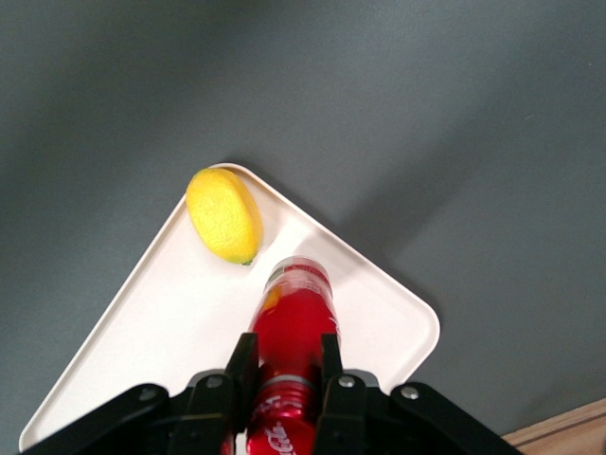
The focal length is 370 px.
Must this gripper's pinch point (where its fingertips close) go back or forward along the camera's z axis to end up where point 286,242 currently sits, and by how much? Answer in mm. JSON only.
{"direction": "forward", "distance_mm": 174}

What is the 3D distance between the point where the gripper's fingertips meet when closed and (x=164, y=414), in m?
0.06

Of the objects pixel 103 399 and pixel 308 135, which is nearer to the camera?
pixel 308 135

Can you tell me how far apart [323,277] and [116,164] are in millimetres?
208

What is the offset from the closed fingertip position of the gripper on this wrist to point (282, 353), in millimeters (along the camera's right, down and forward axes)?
(-1, 1, 3)

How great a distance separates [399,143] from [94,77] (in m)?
0.27

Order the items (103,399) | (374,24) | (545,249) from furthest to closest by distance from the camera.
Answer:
(103,399) > (545,249) > (374,24)

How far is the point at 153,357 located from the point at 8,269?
0.16 metres

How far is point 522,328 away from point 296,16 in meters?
0.35

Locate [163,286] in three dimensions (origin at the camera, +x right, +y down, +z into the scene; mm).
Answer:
(-133, 54, 336)

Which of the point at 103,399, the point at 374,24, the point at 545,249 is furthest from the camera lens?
the point at 103,399

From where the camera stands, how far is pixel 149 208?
0.33 meters

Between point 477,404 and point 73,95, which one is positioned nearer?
point 73,95

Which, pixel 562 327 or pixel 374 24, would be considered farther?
pixel 562 327

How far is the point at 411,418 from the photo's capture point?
9.3cm

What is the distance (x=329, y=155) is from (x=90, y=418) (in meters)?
0.26

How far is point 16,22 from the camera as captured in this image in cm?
30.0

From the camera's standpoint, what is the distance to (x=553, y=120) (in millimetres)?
313

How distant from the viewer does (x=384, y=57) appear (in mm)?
304

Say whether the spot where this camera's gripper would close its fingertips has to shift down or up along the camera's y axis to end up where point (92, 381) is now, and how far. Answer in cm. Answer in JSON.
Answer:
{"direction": "down", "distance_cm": 9.7}

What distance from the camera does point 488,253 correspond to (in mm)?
332

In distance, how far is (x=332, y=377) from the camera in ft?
0.36

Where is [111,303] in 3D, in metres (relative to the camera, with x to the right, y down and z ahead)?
(-0.181, 0.070, 0.335)

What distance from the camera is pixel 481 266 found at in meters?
0.33

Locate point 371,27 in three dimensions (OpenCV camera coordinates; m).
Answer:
(0.053, -0.166, 0.300)

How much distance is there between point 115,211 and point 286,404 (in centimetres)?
26.9

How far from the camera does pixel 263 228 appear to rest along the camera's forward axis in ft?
1.07
